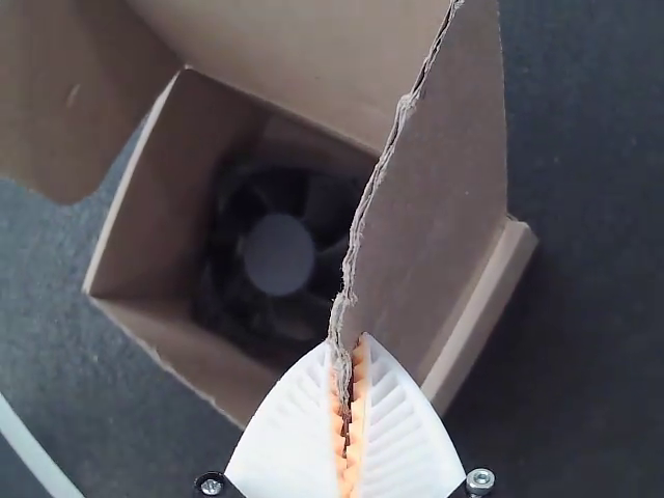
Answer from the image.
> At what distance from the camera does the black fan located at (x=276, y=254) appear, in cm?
The depth is 28.8cm.
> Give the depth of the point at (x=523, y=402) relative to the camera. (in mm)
Around 266mm.
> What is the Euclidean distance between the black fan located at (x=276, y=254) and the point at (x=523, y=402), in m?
Around 0.146m, point to point.
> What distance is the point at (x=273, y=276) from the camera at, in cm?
The camera is 28.8cm from the point at (x=273, y=276).
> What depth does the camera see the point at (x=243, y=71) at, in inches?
Roughly 8.8in.
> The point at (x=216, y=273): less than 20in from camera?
yes
